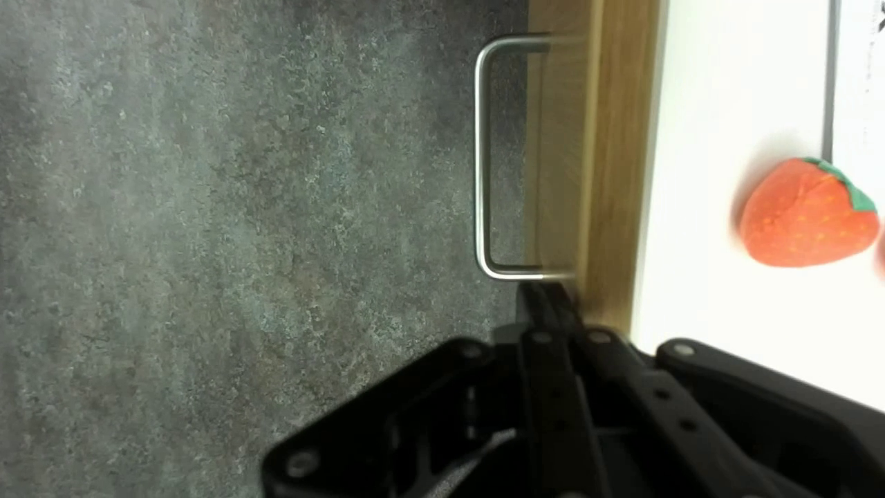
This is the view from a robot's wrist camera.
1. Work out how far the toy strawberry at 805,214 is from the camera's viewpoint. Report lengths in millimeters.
233
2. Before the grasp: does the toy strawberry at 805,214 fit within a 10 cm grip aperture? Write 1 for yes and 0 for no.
1
